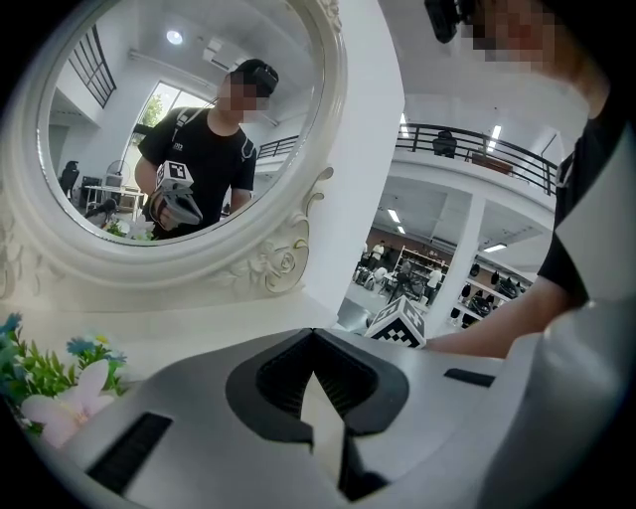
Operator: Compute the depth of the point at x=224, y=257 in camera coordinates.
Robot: 20.7 centimeters.
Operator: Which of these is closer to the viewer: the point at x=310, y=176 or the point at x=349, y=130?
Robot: The point at x=310, y=176.
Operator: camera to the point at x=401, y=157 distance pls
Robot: 207.1 centimeters.
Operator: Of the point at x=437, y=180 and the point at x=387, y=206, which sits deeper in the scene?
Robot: The point at x=387, y=206.
